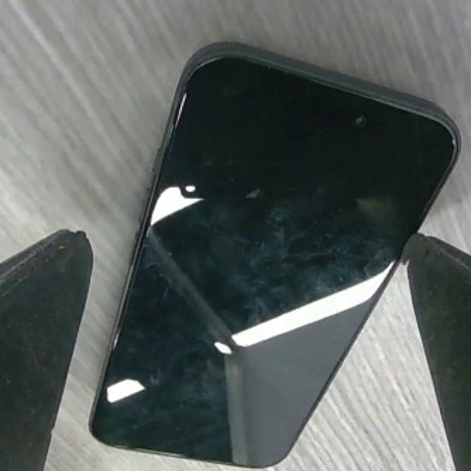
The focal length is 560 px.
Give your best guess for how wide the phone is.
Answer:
To grasp the phone, the gripper must open about 7.0 cm.
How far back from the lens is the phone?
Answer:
Seen from the camera, the phone lies at a depth of 14.0 cm.
